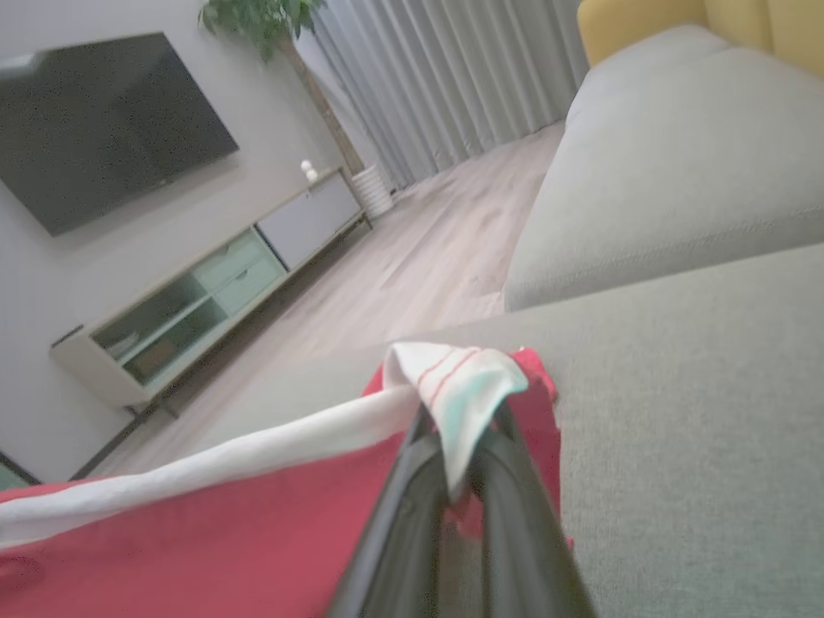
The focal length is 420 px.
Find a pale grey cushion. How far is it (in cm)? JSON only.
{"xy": [727, 164], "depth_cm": 56.5}
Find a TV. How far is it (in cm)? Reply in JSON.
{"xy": [86, 118], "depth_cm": 191.0}
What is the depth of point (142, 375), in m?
1.878
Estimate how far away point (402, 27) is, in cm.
331.7
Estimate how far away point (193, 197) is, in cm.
238.1
